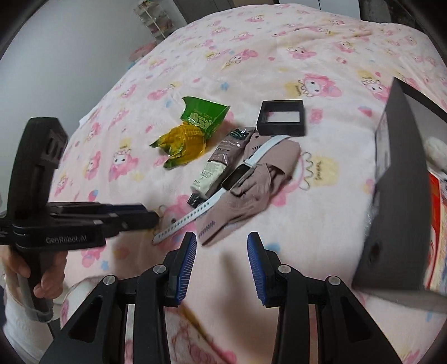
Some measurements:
Figure out whether the surface at (203, 47) or the surface at (231, 289) is nearer the camera. Return JSON.
Answer: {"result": "surface at (231, 289)"}
How far is the surface at (227, 108) from me, looking through this camera, in cm? Round it. Return JSON.
Answer: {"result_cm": 24}
Please tell me the depth of the surface at (355, 222) as seen from the camera. Use cm. Round it. Return JSON.
Answer: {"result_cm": 14}
Please report the distance between the lens and the surface at (192, 87). Use cm. Round it. Return JSON.
Answer: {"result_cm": 34}
Who's closer to the camera, the surface at (293, 239) or the surface at (176, 61)? Return JSON.
Answer: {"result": "surface at (293, 239)"}
